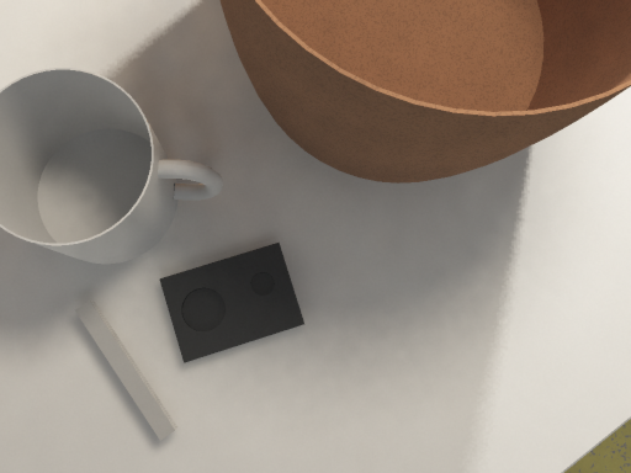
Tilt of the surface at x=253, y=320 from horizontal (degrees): 0 degrees
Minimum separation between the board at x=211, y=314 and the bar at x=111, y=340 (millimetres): 26 mm
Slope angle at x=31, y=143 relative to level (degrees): 89 degrees
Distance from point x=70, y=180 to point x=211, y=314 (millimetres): 126 mm
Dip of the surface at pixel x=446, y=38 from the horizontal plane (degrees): 0 degrees
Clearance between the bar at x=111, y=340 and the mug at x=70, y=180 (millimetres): 24 mm
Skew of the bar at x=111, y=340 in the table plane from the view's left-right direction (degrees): 55 degrees
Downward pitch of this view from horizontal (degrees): 81 degrees
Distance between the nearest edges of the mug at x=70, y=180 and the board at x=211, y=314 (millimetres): 21 mm
